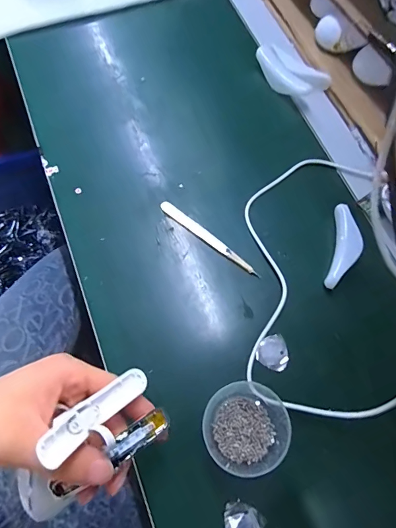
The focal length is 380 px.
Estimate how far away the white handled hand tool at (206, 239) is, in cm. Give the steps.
Edges: (161, 203), (257, 275)
Physical size across the view ≈ 12.3 cm
Apparent size = √((257 - 161)² + (275 - 203)²) = 120 px
Depth = focal length · physical size / apparent size = 380 · 12.3 / 120 = 39.0 cm
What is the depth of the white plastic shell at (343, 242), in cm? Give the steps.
Edges: (345, 204), (332, 290)
Physical size across the view ≈ 8.7 cm
Apparent size = √((345 - 332)² + (290 - 204)²) = 87 px
Depth = focal length · physical size / apparent size = 380 · 8.7 / 87 = 38.0 cm
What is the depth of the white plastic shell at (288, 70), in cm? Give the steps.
Edges: (256, 49), (327, 89)
Physical size across the view ≈ 9.8 cm
Apparent size = √((327 - 256)² + (89 - 49)²) = 81 px
Depth = focal length · physical size / apparent size = 380 · 9.8 / 81 = 46.0 cm
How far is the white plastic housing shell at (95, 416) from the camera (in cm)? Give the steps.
Edges: (38, 459), (139, 370)
Physical size across the view ≈ 8.8 cm
Apparent size = √((139 - 38)² + (459 - 370)²) = 135 px
Depth = focal length · physical size / apparent size = 380 · 8.8 / 135 = 24.8 cm
